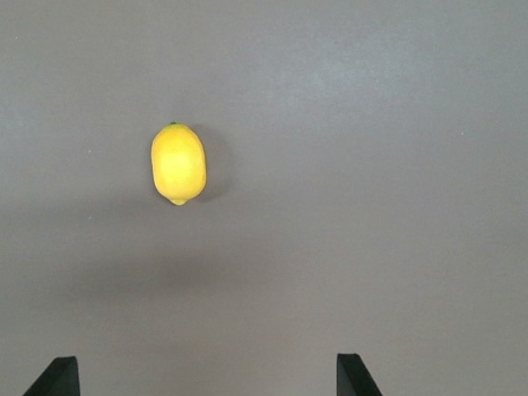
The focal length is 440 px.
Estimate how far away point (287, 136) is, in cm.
51.9
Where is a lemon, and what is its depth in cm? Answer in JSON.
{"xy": [178, 151], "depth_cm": 46.9}
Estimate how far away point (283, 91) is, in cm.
51.0
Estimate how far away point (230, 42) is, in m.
0.50
